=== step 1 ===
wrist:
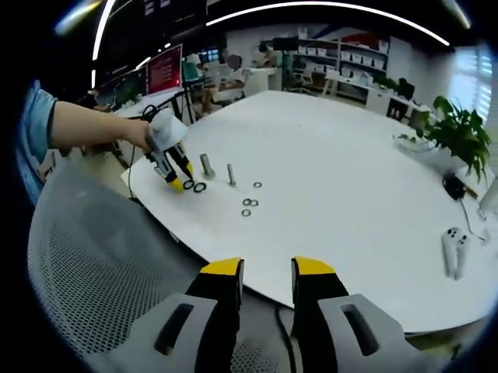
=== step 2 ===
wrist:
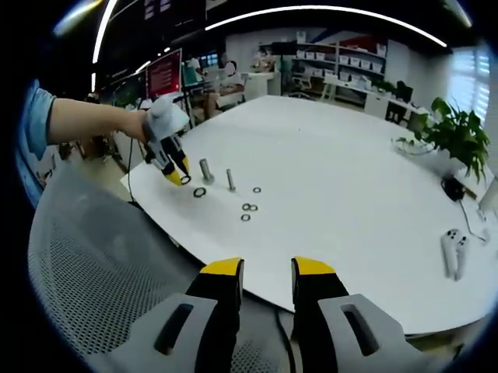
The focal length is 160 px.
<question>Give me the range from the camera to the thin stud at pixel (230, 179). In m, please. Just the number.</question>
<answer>0.380</answer>
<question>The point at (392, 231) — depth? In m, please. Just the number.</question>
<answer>0.276</answer>
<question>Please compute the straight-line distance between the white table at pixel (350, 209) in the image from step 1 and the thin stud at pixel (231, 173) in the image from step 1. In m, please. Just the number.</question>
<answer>0.283</answer>
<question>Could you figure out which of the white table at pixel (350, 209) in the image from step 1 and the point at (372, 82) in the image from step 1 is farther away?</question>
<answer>point at (372, 82) in the image from step 1</answer>
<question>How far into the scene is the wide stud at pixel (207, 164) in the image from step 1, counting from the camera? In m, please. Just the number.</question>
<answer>0.401</answer>
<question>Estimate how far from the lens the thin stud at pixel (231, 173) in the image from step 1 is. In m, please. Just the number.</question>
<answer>0.375</answer>
